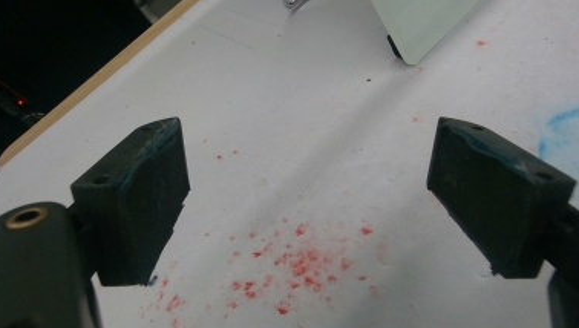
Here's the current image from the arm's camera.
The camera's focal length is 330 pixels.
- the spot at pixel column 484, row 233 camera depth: 78mm
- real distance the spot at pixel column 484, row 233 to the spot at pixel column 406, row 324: 65mm
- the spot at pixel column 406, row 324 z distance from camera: 126mm
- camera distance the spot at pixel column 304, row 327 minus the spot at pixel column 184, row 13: -249mm
